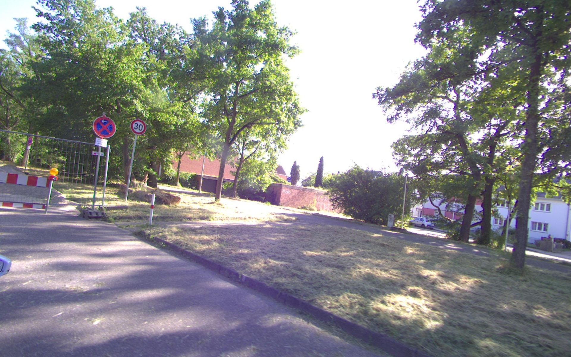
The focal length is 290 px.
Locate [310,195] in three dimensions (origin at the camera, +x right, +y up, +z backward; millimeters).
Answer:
(2693, -992, -32859)

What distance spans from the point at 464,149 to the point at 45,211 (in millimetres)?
21709

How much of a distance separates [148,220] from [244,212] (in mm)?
5839

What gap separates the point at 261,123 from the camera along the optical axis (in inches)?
680

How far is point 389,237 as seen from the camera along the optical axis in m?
12.5

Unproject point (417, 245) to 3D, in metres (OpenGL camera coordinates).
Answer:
(4.94, -2.14, -11.11)

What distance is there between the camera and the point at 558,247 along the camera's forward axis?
110ft

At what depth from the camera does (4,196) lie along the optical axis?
1050 cm

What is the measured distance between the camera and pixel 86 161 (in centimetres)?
1941

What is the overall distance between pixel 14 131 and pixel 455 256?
46382mm

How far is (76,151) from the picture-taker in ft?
63.8

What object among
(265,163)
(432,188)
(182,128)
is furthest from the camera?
(265,163)

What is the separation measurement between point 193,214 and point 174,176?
29820 mm

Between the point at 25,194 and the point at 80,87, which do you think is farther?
the point at 80,87

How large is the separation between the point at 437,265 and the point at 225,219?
7.62 m

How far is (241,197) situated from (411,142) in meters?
17.4

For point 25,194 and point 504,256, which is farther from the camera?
point 25,194

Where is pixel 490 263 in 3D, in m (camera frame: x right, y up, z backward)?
(6.25, -2.26, -8.98)

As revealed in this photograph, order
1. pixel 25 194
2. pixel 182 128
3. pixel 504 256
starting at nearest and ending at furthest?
pixel 504 256, pixel 25 194, pixel 182 128

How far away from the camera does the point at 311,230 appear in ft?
37.0

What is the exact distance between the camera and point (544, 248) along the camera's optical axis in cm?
3127

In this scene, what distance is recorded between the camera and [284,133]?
60.3 ft

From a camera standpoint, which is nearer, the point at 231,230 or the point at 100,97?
the point at 231,230
